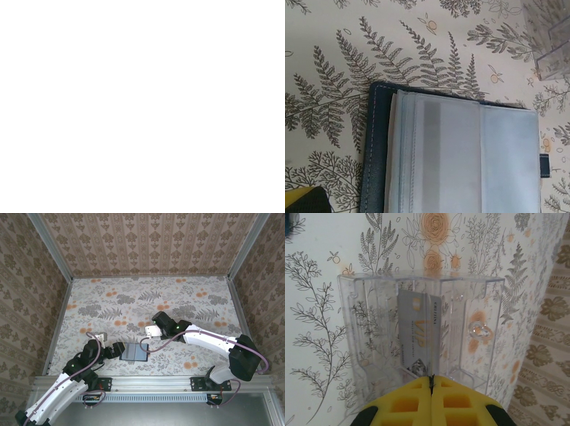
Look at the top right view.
In this image, the opened card holder @ (x=374, y=160) sits on the gripper's left.
Counting only the direction the gripper points, the opened card holder @ (x=374, y=160) is ahead of the jaw tips by 3 inches.
